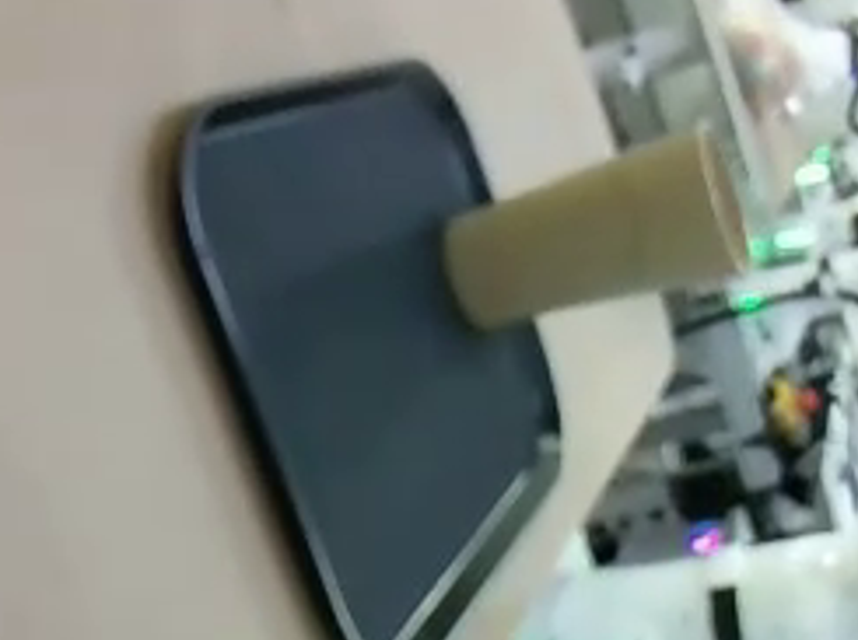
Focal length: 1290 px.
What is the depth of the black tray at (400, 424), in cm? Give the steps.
True size ≈ 26.3 cm
Edge pixels: (290, 87), (467, 607)
Size in the image = sqrt((467 - 290)^2 + (607 - 87)^2) = 549 px
Distance from the camera = focal length * true size / size in the image = 1290 * 26.3 / 549 = 61.8 cm
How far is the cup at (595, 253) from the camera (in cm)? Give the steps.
True size ≈ 7.0 cm
Edge pixels: (577, 173), (606, 299)
Size in the image = sqrt((606 - 577)^2 + (299 - 173)^2) = 129 px
Distance from the camera = focal length * true size / size in the image = 1290 * 7.0 / 129 = 70.0 cm
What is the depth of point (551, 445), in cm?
77.4
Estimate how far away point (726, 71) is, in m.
2.097
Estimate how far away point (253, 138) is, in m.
0.548
